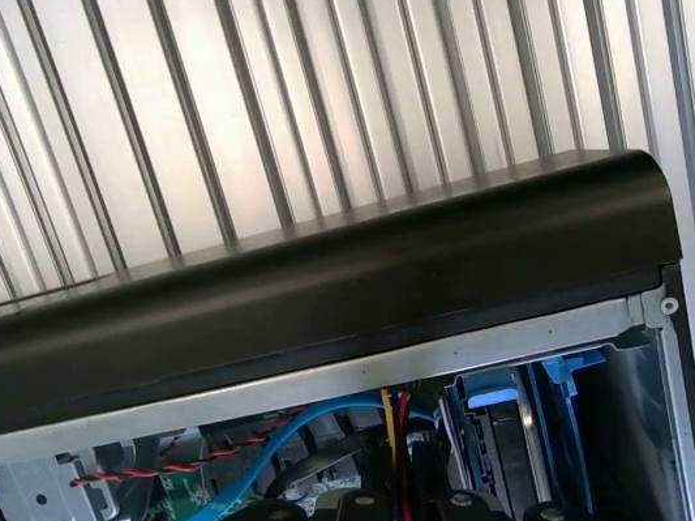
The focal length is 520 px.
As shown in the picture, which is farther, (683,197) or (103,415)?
(683,197)

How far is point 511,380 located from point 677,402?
1.90 inches

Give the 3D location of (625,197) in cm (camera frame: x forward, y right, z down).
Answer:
(14.0, 7.7, -1.7)

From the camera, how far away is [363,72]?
305 mm

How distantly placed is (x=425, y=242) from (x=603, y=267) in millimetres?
50

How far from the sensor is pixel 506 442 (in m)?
0.176

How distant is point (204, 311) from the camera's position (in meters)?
0.160

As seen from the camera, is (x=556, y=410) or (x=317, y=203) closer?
(x=556, y=410)

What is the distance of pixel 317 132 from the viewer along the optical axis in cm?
31.5

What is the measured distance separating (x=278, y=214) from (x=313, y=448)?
0.485 feet

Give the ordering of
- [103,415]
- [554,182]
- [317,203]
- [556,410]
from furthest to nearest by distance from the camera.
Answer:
[317,203], [556,410], [103,415], [554,182]

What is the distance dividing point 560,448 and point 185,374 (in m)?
0.148

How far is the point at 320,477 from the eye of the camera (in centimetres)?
25.2

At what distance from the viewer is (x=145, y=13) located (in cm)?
31.1

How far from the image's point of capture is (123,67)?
32.0 centimetres

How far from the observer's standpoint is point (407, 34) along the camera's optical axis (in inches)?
11.72

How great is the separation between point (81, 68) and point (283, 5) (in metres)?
0.134

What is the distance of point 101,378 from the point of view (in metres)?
0.168

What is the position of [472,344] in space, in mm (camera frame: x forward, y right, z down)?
(151, 37, 25)

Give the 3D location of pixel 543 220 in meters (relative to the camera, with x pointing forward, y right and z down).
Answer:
(0.143, 0.055, -0.011)

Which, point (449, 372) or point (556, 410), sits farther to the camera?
point (556, 410)

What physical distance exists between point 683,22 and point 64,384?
0.349 m

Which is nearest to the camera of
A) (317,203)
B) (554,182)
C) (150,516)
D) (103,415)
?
(554,182)
